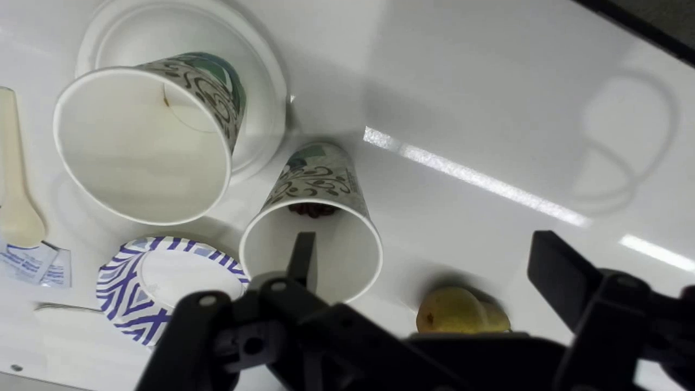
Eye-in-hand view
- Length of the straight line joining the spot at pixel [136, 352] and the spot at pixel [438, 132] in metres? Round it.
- Best guess: 0.42 m.
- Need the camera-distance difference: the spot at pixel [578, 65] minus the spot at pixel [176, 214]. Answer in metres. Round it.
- The gap is 0.07 m.
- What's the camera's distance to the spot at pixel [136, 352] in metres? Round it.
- Roughly 0.46 m from the viewpoint.
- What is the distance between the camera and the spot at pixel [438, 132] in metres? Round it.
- Somewhere near 0.32 m.
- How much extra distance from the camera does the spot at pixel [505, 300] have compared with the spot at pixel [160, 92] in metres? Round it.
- That's about 0.13 m.
